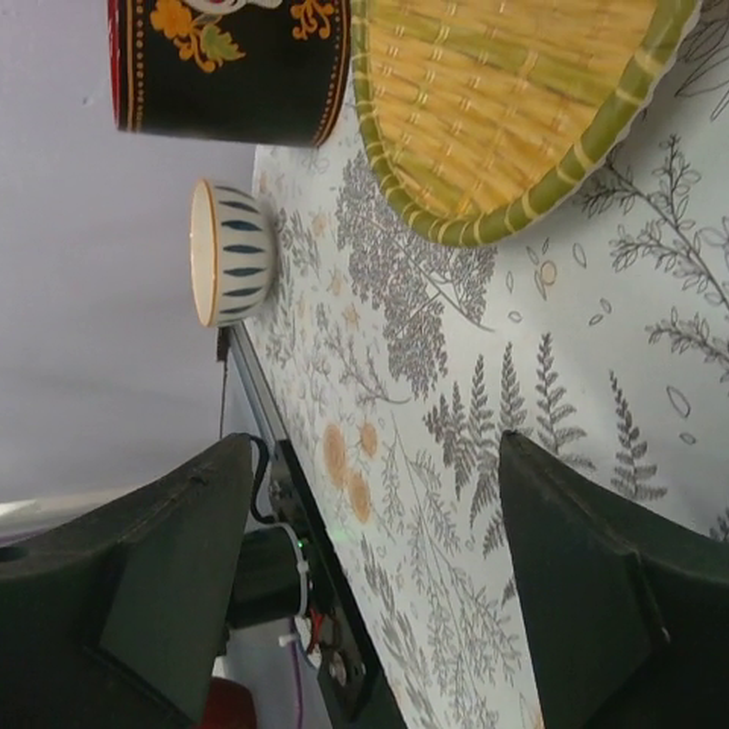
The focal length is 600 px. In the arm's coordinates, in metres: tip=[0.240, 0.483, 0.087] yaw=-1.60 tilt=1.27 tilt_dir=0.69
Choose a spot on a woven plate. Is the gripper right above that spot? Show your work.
Woven plate: at (492, 102)
Going straight down, the gripper lands at: (582, 428)
Gap right in the picture ≈ -0.026 m
Gap up in the picture ≈ 0.100 m
Picture right, in the arm's axes = (cos(yaw), sin(yaw)) = (cos(-1.60), sin(-1.60)) = (-0.029, -1.000)
Picture up, in the arm's axes = (-sin(yaw), cos(yaw)) = (1.000, -0.029)
Move = gap right × picture right + gap up × picture up = -0.026 × (-0.029, -1.000) + 0.100 × (1.000, -0.029) = (0.101, 0.023) m
Target = tip + move = (0.240, 0.483) + (0.101, 0.023) = (0.341, 0.506) m
Distance to move = √(0.101² + 0.023²) = 0.104 m
Lined up (within 0.02 m)? 0.104 ≥ 0.02, so no
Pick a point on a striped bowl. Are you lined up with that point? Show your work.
Striped bowl: at (233, 239)
Going straight down, the gripper lands at: (582, 428)
Gap right in the picture ≈ -0.290 m
Gap up in the picture ≈ 0.092 m
Picture right, in the arm's axes = (cos(yaw), sin(yaw)) = (cos(-1.60), sin(-1.60)) = (-0.029, -1.000)
Picture up, in the arm's axes = (-sin(yaw), cos(yaw)) = (1.000, -0.029)
Move = gap right × picture right + gap up × picture up = -0.290 × (-0.029, -1.000) + 0.092 × (1.000, -0.029) = (0.100, 0.287) m
Target = tip + move = (0.240, 0.483) + (0.100, 0.287) = (0.340, 0.770) m
Distance to move = √(0.100² + 0.287²) = 0.304 m
Lined up (within 0.02 m)? 0.304 ≥ 0.02, so no
